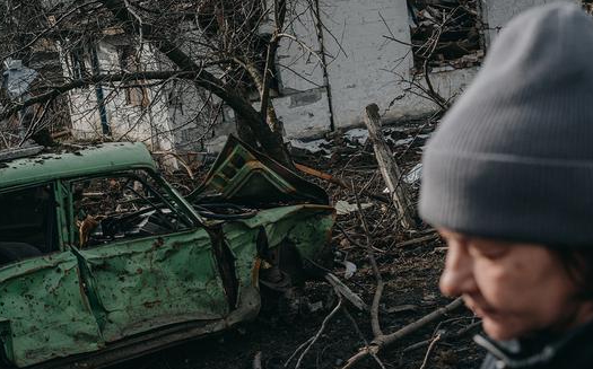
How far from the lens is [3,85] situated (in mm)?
9447

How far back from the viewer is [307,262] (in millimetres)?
7200

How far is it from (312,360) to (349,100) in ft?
34.7

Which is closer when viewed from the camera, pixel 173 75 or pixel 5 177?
pixel 5 177

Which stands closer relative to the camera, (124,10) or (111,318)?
(111,318)

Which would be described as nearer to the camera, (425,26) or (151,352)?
(151,352)

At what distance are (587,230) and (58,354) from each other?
15.7 ft

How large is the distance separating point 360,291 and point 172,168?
737cm

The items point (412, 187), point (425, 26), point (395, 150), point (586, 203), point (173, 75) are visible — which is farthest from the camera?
point (425, 26)

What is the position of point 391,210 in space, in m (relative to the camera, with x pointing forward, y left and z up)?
(9.59, -1.09, -0.30)

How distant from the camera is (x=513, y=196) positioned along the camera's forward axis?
1206 millimetres

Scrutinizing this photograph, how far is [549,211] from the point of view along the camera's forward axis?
1.19 metres

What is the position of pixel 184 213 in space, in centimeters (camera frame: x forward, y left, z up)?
(622, 83, -22)

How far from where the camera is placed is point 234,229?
6440mm

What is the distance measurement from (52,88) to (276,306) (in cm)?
341

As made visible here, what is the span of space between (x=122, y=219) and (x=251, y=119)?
2.74m

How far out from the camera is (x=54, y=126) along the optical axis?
9650 mm

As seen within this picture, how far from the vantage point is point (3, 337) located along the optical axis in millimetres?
5262

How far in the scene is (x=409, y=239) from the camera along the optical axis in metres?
9.04

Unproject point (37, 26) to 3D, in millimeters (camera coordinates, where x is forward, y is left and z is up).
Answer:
(9483, 2928, 1793)

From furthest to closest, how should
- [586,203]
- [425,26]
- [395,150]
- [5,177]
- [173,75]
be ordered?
[425,26] > [395,150] > [173,75] > [5,177] > [586,203]

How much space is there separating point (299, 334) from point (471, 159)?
5632mm

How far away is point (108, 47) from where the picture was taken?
33.6 feet
